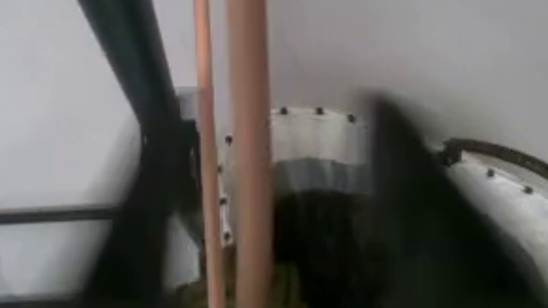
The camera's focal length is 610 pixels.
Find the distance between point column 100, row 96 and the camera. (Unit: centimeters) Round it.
Roughly 107 centimeters.
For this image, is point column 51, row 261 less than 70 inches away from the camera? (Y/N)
Y
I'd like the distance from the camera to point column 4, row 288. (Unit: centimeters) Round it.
The camera is 98 centimeters from point column 4, row 288.
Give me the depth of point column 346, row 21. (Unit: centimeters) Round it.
It's 115 centimeters away.
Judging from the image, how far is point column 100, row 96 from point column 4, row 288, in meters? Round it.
It's about 0.37 meters.
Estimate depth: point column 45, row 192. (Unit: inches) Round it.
Roughly 41 inches from the viewpoint.
